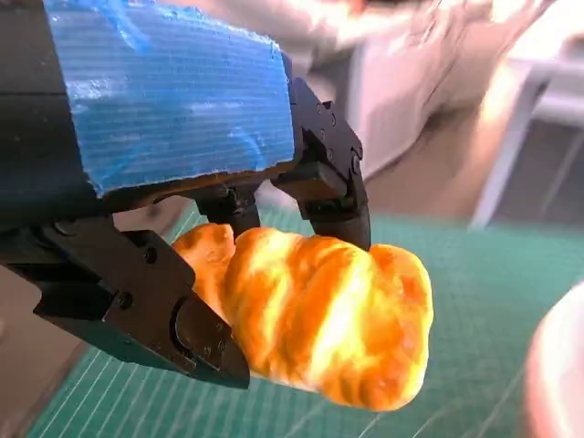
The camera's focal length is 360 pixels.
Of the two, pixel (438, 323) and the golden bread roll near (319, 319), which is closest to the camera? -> Going with the golden bread roll near (319, 319).
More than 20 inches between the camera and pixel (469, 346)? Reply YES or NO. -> NO
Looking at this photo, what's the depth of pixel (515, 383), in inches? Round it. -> Approximately 9 inches.
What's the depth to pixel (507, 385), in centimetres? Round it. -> Its depth is about 22 centimetres.
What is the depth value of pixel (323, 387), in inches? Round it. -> Depth: 4 inches.
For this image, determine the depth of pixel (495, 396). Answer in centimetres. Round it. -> The depth is 21 centimetres.
